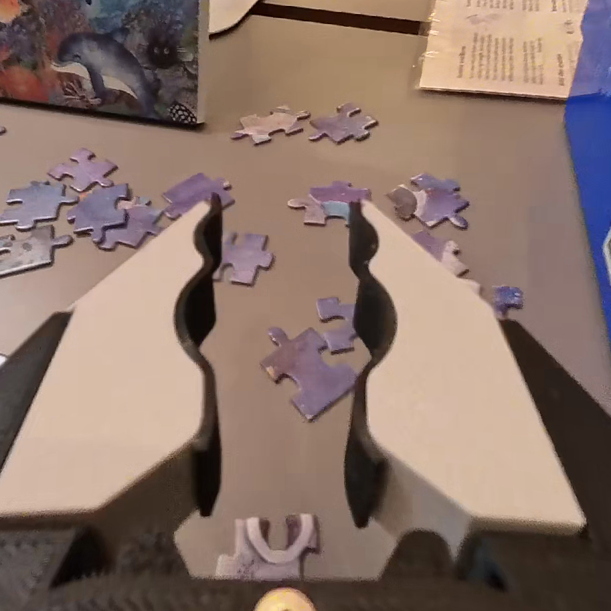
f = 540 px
Roughly how far is point x=575, y=454 from the printed sheet located at x=501, y=27 in the actual scene? Answer in centimeters. Tell me briefly.
Answer: They're about 37.4 cm apart.
Is point x=463, y=426 less than 10 cm out from the lens?
Answer: yes
depth from camera for the printed sheet located at x=501, y=27
Answer in centimeters. Tell me briefly.
Answer: I'd estimate 36.2 cm.
whats closer to the camera point x=575, y=454 or point x=14, y=314
Tell me briefly.
Answer: That would be point x=575, y=454.
From where this photo was taken, how far away is point x=47, y=209? Answer in centimeters. Tell me briefly.
Answer: Point x=47, y=209 sits about 28.5 cm away.
what is distance of point x=531, y=254 to the camera
Answer in centimeters. Tell me briefly.
Answer: Point x=531, y=254 sits about 25.0 cm away.
Could you work out the distance between point x=47, y=209 and point x=463, y=426? Answer in centimeters. Tell me briefly.
Answer: 27.3 cm or so.
